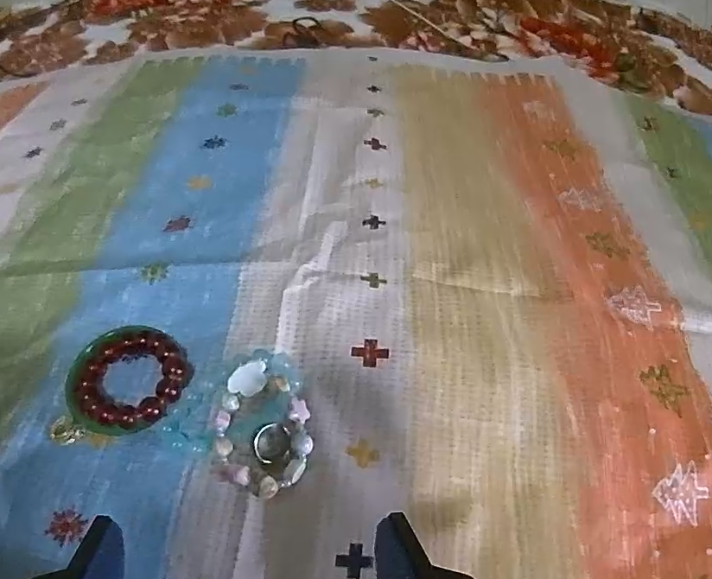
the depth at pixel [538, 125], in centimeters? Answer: 52.1
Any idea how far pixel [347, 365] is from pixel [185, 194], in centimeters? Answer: 20.9
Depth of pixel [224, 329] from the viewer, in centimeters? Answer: 30.2
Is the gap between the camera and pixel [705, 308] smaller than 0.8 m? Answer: yes
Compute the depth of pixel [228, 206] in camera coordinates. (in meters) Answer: 0.387
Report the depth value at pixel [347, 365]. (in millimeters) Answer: 284
